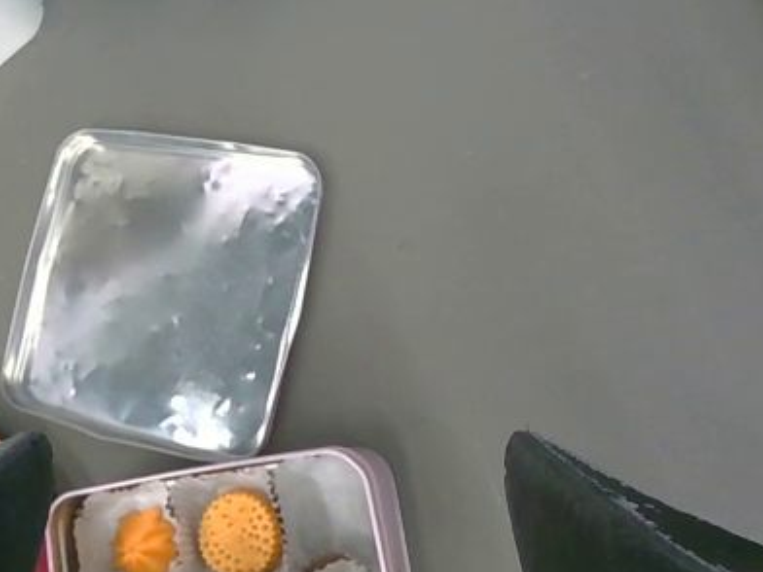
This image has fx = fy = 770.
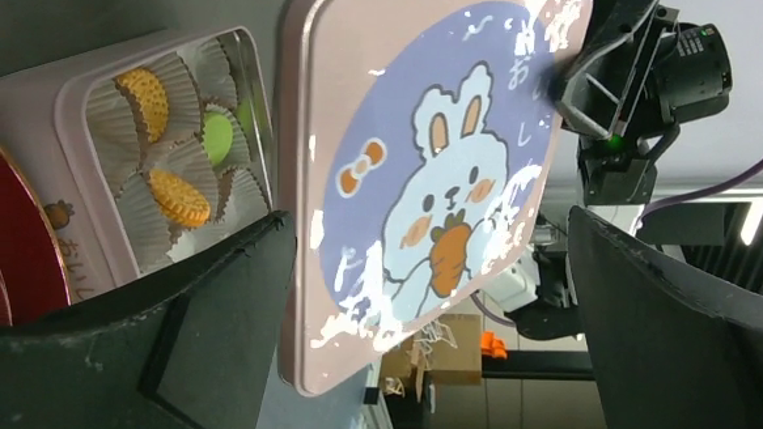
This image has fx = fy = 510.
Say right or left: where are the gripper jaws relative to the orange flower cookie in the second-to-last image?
right
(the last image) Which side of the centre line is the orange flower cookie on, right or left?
left
